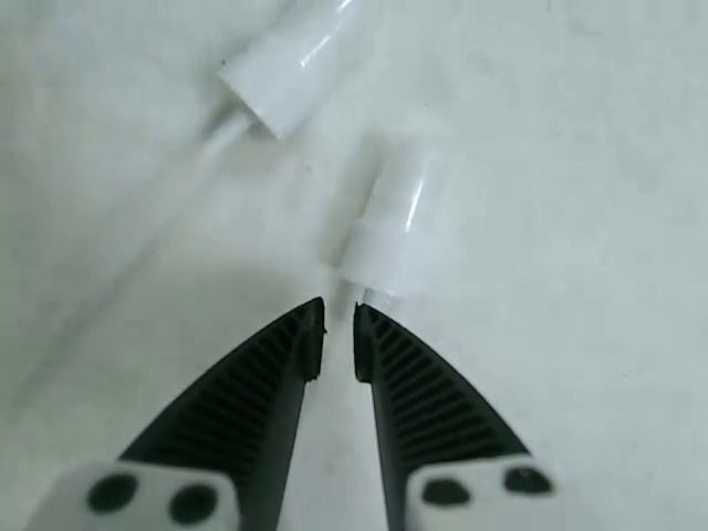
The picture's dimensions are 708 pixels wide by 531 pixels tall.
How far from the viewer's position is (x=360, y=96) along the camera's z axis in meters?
0.146

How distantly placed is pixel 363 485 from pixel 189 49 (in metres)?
0.140

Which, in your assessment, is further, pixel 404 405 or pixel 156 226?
pixel 156 226

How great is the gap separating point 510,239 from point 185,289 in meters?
0.100

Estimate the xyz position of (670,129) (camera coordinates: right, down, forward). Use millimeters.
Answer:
(96, -42, 155)

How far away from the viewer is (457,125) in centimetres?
15.0

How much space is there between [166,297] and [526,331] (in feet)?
0.364

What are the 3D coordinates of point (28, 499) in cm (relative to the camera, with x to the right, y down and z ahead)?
(-10.2, 7.1, 15.0)

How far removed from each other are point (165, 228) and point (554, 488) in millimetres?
119

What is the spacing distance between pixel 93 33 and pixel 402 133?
90 mm

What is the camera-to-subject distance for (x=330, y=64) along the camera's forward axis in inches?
5.59

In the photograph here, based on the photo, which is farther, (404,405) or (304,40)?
(304,40)

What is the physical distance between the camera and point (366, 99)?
0.146m

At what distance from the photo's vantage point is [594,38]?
5.91 inches

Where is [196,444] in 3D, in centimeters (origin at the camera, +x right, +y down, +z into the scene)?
(-2.9, 3.1, 8.7)

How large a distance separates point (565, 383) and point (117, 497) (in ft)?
0.442

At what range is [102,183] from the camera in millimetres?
141

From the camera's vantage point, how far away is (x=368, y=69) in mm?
146

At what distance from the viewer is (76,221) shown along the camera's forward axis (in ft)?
0.464

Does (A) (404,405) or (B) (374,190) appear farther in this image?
(B) (374,190)

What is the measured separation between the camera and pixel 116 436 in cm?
15.1
